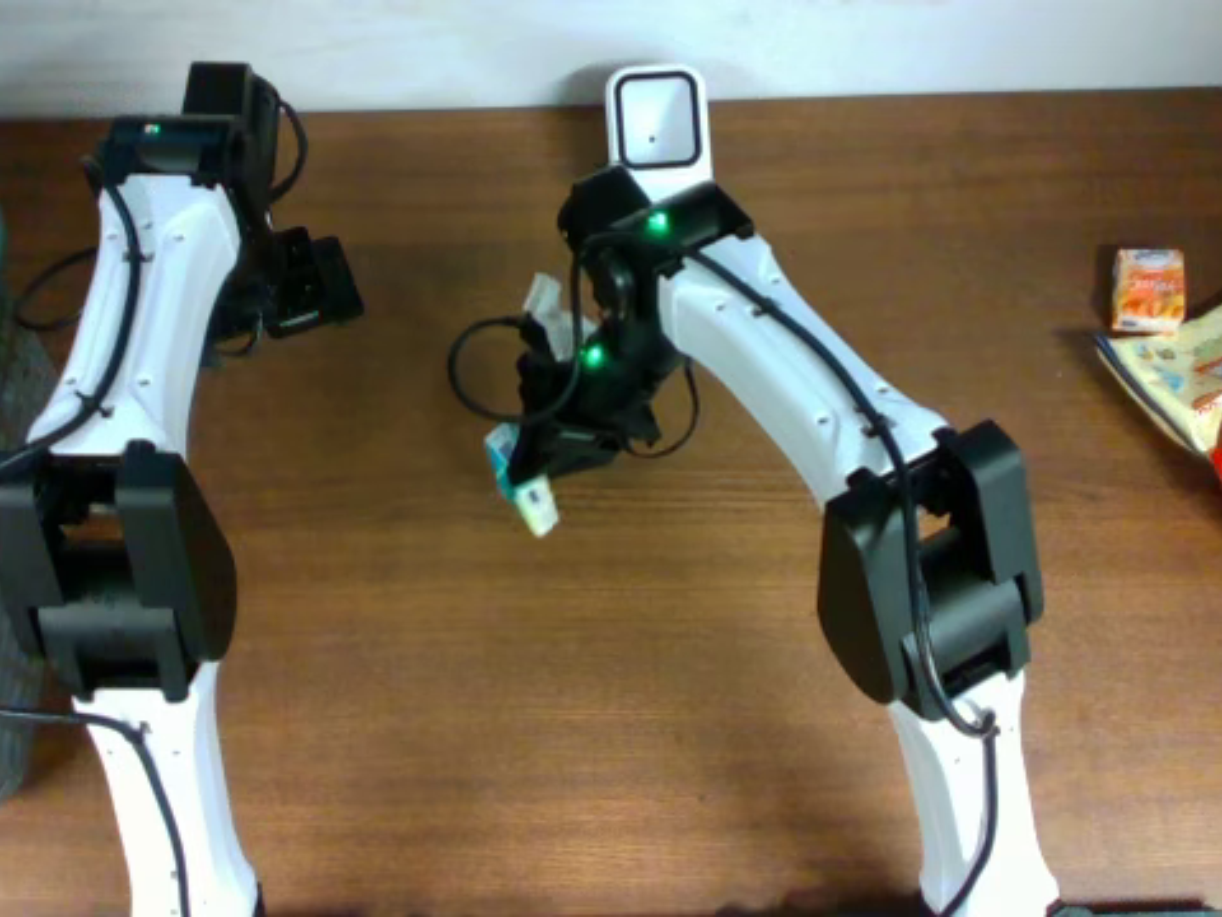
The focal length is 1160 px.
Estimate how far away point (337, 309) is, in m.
0.838
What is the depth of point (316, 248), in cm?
85.9
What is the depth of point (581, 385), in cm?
77.0
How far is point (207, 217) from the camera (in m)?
0.620
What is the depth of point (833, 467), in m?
0.546
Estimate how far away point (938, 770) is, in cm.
60.4
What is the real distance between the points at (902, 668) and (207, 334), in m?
0.514
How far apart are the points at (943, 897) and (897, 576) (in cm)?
25.7
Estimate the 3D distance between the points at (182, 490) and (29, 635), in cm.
11.2
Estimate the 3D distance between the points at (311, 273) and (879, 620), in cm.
47.8
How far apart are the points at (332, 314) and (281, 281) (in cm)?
4.9
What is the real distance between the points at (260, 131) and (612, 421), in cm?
29.5
